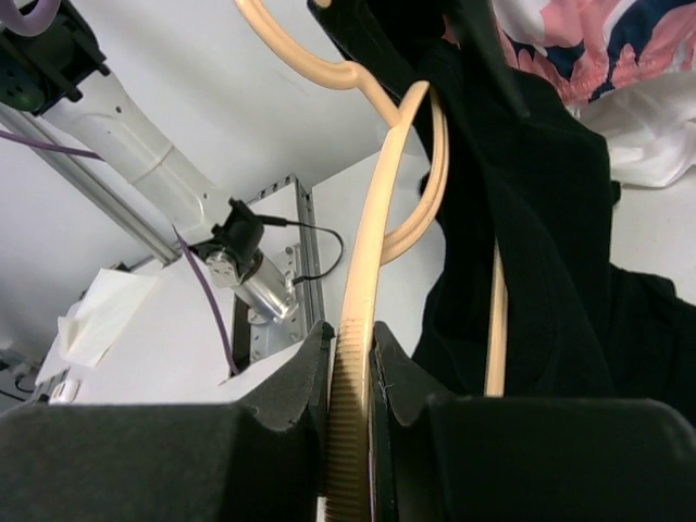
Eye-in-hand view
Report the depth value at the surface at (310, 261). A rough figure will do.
26 inches.

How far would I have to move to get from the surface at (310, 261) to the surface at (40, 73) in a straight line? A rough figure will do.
15 inches.

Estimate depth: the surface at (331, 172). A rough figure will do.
34 inches.

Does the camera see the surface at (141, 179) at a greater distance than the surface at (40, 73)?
Yes.

